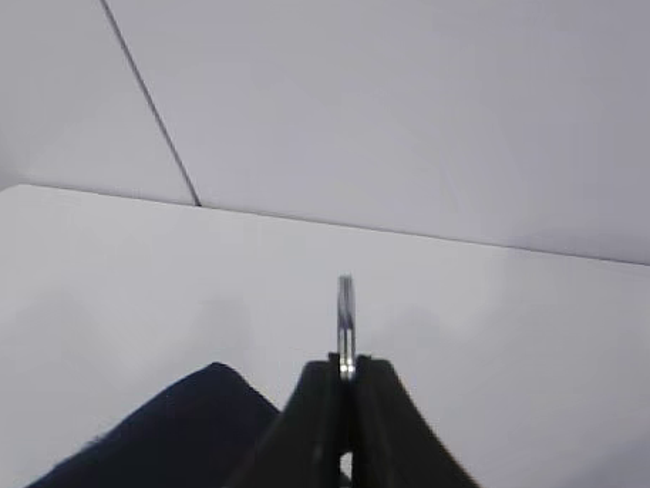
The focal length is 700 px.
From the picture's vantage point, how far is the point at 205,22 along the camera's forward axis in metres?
0.495

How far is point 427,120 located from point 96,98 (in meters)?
0.309

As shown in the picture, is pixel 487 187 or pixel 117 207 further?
pixel 117 207

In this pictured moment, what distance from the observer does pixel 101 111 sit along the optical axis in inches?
24.54

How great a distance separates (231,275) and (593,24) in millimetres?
327

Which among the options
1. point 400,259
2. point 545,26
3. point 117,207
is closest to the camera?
point 545,26

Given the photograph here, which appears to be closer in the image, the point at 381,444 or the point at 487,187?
the point at 381,444

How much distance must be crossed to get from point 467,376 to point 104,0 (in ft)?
1.235

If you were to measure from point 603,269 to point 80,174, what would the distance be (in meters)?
0.506

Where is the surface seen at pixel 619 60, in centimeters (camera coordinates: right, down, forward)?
(15.9, -9.9, 37.5)

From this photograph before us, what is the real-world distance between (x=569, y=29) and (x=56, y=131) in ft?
1.614

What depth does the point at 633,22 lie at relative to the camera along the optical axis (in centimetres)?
35.8

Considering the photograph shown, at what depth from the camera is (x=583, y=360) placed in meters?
0.418

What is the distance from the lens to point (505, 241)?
0.506 meters

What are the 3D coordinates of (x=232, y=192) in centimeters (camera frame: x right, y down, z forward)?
(-8.1, -4.5, 61.9)

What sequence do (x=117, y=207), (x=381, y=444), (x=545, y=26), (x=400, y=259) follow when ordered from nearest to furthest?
(x=381, y=444)
(x=545, y=26)
(x=400, y=259)
(x=117, y=207)

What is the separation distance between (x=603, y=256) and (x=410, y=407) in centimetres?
41.7

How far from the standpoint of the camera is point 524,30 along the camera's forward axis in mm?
389

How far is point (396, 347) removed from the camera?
465 mm

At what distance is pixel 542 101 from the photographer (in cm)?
41.4

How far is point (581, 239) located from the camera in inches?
18.63

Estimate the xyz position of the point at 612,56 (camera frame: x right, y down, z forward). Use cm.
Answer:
(15.5, -10.1, 37.5)
